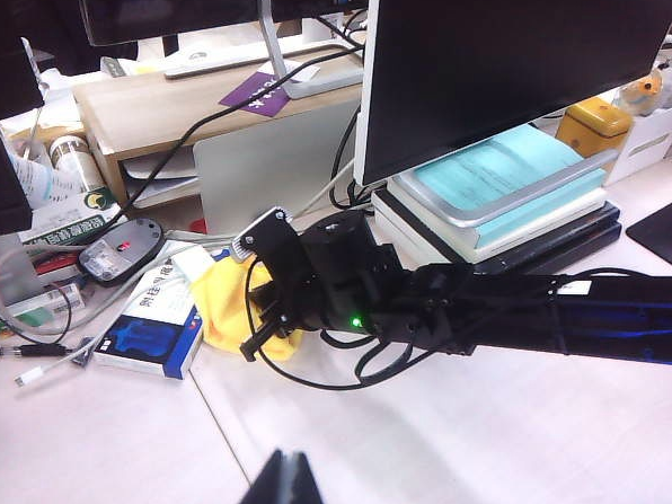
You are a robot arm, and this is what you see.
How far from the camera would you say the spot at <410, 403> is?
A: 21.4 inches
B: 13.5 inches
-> A
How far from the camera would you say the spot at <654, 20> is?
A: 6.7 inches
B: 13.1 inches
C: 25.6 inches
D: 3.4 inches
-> C
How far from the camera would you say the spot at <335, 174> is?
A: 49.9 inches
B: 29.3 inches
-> B
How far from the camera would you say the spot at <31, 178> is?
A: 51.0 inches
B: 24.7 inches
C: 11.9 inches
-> B
